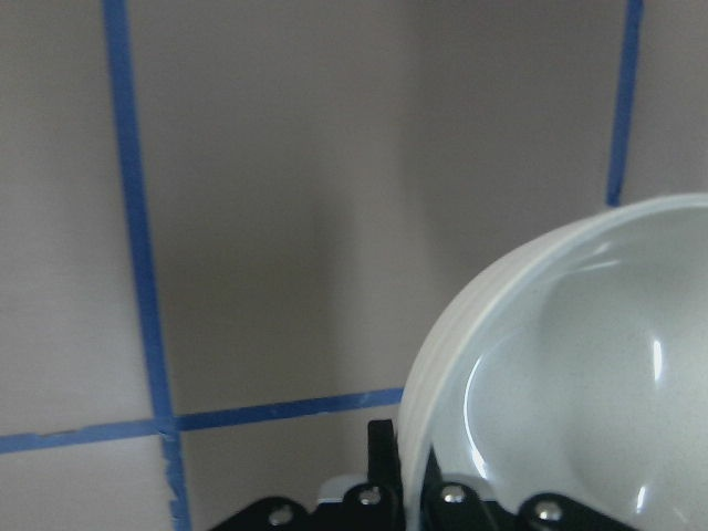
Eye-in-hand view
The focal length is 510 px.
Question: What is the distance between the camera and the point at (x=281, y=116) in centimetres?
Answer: 23.0

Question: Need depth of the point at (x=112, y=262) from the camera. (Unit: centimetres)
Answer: 23.3

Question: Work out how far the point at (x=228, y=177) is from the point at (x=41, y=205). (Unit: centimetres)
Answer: 8.1

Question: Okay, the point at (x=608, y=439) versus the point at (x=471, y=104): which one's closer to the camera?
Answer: point at (x=608, y=439)

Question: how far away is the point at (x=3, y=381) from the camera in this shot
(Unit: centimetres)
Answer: 23.8

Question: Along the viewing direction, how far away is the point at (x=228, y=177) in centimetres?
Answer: 23.2

